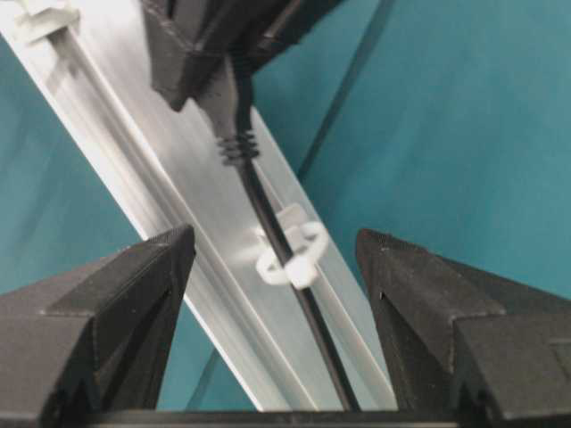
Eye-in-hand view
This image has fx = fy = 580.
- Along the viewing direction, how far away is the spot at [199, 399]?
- 24cm
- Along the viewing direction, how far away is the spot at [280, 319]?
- 23cm
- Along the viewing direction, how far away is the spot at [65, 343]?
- 8cm
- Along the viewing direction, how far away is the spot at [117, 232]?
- 23cm
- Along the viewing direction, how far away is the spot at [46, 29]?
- 18cm
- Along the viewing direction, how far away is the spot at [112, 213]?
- 23cm
